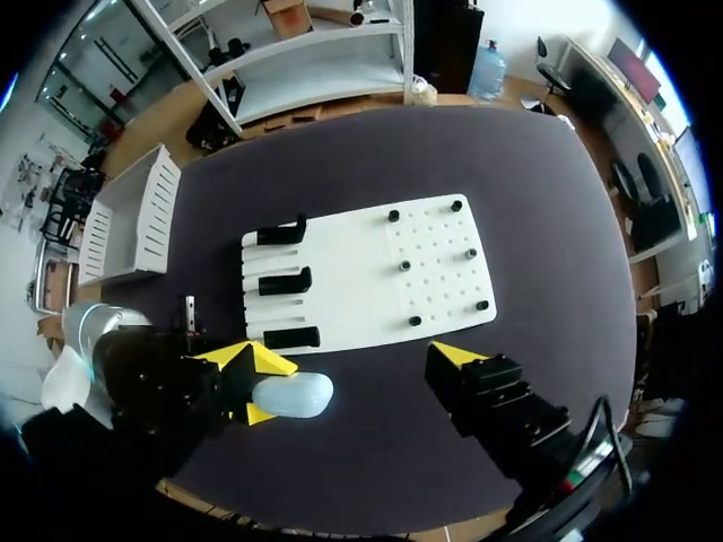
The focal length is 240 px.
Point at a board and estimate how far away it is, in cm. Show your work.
Position in the image: (350, 261)
Edges: (352, 211), (375, 346)
Span in pixels = sqrt((375 - 352)^2 + (346 - 211)^2) = 137 px
Actual span ≈ 15.9 cm
Depth = focal length * actual span / span in pixels = 240 * 15.9 / 137 = 27.9 cm
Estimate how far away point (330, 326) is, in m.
0.26
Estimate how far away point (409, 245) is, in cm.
26.6
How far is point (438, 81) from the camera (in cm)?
116.5
